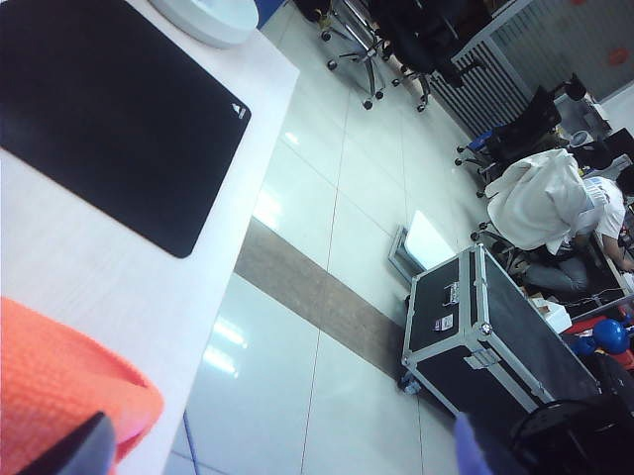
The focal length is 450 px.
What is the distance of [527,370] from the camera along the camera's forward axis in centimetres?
166.6

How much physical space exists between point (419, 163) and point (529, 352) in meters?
2.031

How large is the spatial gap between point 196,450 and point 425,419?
1.101 metres

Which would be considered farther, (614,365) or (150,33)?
(614,365)

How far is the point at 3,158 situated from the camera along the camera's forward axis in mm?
366

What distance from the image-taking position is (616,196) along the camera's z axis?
3.124 m

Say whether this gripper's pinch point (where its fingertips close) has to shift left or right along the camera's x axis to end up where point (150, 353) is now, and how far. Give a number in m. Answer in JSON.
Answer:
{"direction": "left", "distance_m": 0.137}

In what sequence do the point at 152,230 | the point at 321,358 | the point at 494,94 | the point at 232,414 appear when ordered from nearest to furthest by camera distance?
the point at 152,230 < the point at 232,414 < the point at 321,358 < the point at 494,94

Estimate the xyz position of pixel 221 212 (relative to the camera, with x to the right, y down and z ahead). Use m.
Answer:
(-0.120, -0.031, 0.519)

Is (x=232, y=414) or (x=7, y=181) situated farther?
(x=232, y=414)

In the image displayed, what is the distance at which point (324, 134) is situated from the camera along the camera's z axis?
257.4 cm

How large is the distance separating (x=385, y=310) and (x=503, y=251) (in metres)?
1.835

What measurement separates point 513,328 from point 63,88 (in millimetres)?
1747

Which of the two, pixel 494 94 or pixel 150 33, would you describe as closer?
pixel 150 33

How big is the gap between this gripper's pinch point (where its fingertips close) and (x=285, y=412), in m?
1.413

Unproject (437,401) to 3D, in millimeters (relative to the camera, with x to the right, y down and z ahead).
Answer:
(510, 742, 2057)

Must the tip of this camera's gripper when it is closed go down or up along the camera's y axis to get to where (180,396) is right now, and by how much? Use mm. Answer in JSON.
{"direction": "down", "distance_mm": 94}

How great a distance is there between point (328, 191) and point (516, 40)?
3.215m

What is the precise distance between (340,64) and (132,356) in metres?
3.261

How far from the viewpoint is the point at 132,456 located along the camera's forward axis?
1.077 ft

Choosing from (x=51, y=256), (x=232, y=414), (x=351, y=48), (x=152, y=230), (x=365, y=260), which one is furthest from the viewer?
(x=351, y=48)

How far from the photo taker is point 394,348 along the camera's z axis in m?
2.010

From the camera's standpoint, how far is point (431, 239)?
2603 millimetres

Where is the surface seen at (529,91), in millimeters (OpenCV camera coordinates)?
(2098, -1517, 4652)

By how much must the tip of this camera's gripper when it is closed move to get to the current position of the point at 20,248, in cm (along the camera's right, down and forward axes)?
(-22.1, -3.0, 24.6)

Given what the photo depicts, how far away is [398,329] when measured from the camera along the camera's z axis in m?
2.119

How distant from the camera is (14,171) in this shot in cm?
36.7
